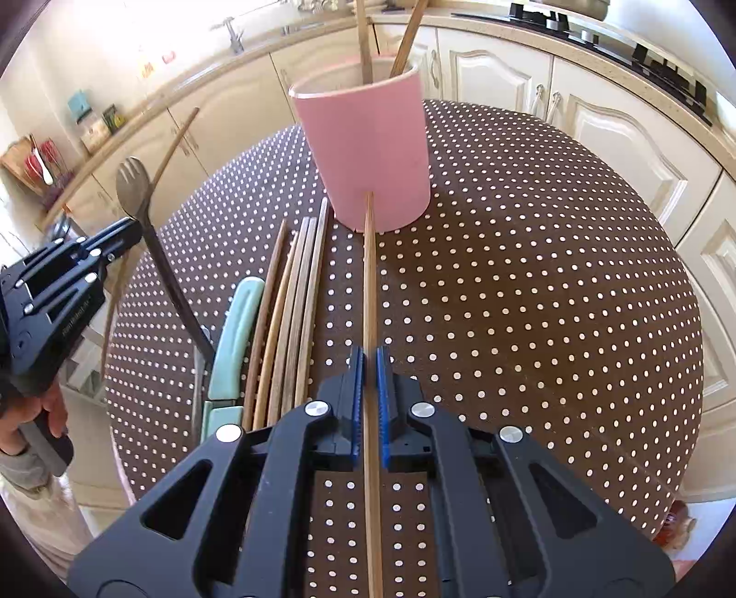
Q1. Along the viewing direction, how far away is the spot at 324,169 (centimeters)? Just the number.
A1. 18.3

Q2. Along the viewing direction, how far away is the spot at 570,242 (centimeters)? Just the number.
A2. 17.4

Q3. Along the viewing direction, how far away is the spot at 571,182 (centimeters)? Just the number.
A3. 20.7

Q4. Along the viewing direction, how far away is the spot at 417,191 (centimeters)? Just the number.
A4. 19.2

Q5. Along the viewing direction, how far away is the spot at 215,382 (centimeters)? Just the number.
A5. 16.4

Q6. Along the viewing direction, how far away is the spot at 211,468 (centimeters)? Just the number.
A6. 5.1

